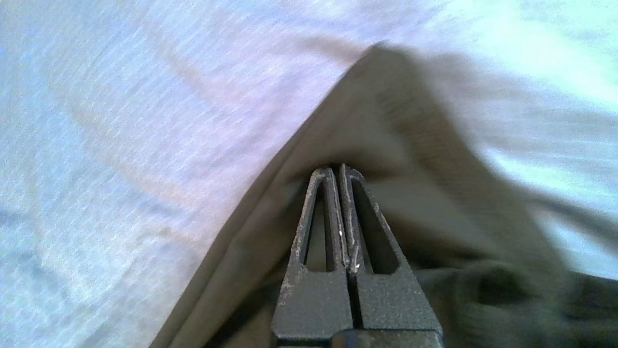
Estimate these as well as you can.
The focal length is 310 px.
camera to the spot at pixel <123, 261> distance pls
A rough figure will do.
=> 17 cm
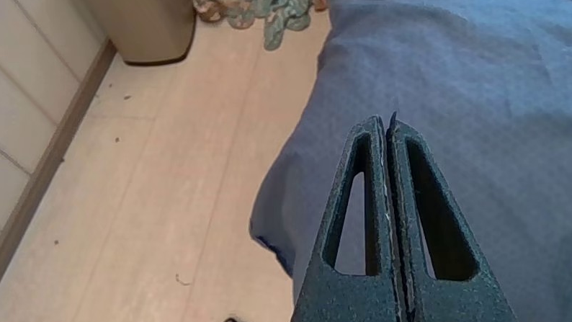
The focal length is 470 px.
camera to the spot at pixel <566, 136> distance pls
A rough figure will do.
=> 29 cm
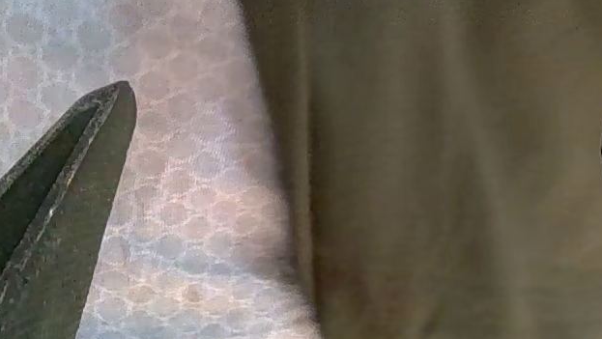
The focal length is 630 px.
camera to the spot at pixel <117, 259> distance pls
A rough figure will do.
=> 15 cm
